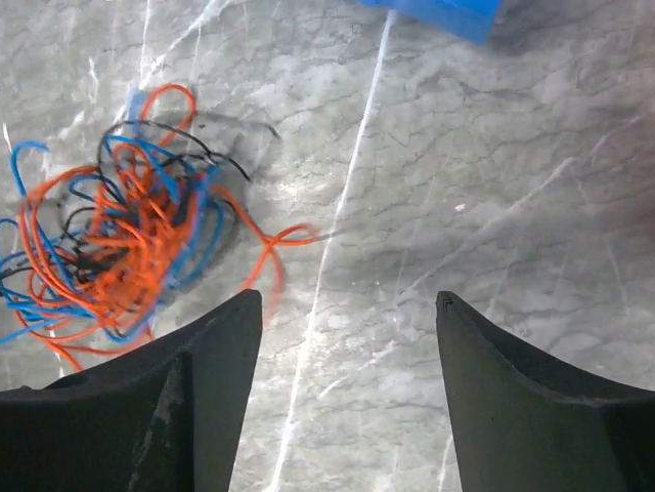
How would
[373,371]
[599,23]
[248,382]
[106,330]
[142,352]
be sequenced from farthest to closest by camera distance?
[106,330] → [373,371] → [599,23] → [248,382] → [142,352]

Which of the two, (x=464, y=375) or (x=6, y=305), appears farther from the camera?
(x=6, y=305)

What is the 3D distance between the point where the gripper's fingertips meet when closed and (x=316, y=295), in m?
0.06

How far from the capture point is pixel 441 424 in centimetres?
19.9

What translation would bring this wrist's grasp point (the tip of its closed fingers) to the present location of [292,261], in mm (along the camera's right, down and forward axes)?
(-22, -11, 54)

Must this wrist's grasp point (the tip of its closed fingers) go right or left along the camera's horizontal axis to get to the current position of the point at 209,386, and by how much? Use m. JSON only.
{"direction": "left", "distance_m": 0.033}

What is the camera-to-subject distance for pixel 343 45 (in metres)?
0.18

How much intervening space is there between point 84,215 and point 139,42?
0.09 metres

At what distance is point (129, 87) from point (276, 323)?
0.13 metres

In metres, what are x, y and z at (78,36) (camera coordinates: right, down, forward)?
(-0.113, -0.095, 0.209)

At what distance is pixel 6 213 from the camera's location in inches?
9.24

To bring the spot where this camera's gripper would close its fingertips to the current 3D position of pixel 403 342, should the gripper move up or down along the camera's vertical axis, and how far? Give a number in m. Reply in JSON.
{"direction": "down", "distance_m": 0.025}

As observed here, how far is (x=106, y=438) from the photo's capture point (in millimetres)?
63

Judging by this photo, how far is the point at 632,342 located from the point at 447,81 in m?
0.13

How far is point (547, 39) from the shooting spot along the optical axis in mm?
163

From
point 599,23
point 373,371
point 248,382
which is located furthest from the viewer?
point 373,371

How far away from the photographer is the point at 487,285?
18.4 centimetres

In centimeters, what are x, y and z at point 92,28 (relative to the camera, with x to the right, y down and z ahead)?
(-10.6, -9.8, 20.7)

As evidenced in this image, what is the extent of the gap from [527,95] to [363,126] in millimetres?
66

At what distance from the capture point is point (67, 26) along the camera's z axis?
21.0 cm

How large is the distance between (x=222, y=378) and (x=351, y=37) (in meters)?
0.14

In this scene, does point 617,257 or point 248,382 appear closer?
point 248,382

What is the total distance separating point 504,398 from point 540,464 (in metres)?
0.02

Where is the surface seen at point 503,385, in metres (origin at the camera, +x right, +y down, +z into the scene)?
(0.030, 0.024, 0.074)

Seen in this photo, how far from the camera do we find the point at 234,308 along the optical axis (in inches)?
4.90

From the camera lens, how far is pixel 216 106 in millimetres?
199

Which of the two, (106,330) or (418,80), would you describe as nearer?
(418,80)
